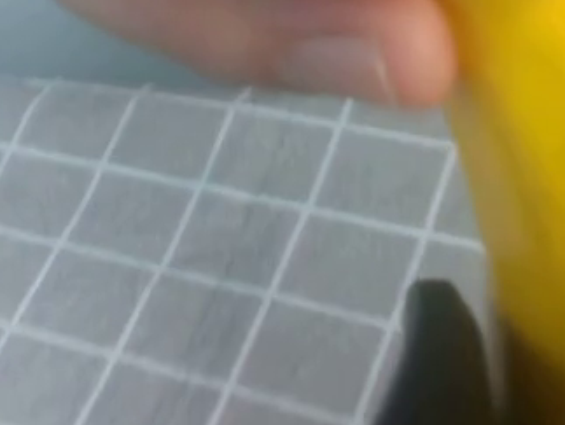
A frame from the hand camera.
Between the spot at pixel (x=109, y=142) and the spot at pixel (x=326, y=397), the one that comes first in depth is the spot at pixel (x=326, y=397).
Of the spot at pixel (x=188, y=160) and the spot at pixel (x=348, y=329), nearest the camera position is the spot at pixel (x=348, y=329).
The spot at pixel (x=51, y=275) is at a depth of 499 mm.
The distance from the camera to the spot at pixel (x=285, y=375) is 439 mm.
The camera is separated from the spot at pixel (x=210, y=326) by 464 mm.
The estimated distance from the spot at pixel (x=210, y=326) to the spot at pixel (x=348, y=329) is 62 mm.
